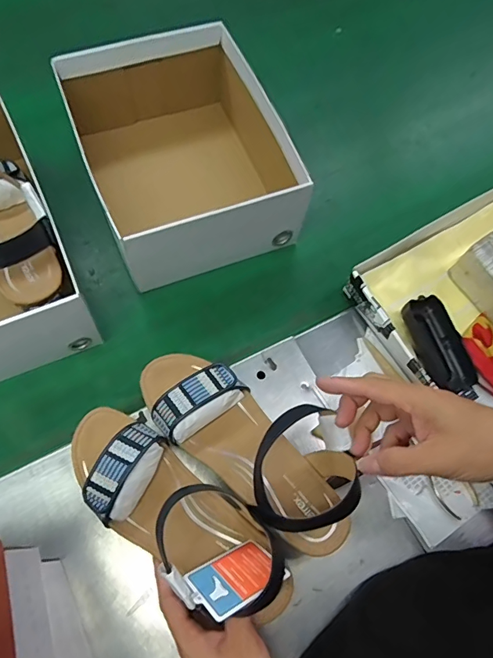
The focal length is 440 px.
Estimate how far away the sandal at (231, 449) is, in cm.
40.2
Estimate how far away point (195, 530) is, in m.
0.342
